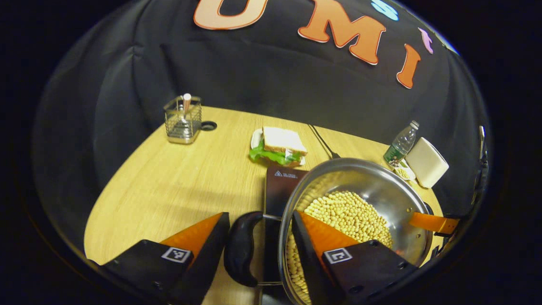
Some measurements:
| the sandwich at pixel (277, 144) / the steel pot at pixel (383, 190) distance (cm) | 24.3 |
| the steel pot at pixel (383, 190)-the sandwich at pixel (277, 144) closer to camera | steel pot |
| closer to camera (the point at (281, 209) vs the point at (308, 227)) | point at (308, 227) |
